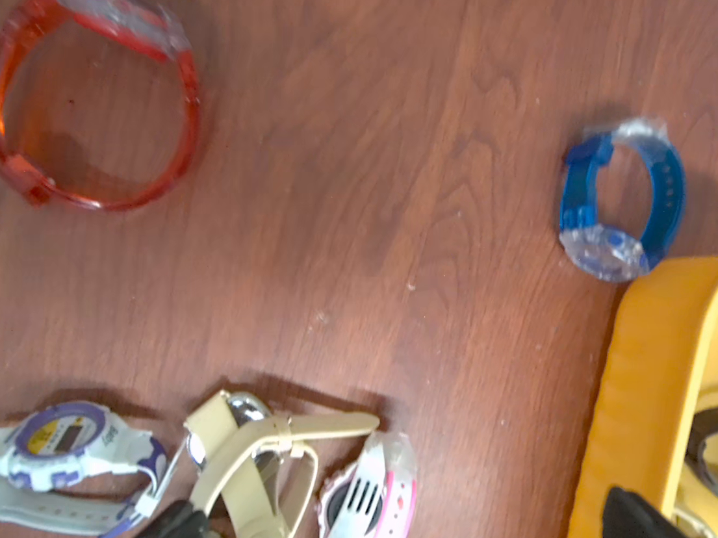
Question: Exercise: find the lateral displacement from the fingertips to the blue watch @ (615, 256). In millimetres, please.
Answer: 99 mm right

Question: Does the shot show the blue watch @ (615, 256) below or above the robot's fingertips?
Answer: above

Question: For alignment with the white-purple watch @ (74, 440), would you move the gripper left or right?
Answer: left

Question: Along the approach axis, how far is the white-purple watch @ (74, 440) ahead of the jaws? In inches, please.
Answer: ~2 in

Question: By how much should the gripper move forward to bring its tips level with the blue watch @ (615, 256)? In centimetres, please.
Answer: ~13 cm

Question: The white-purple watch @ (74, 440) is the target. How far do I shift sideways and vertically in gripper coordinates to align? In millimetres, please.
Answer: 121 mm left, 37 mm down

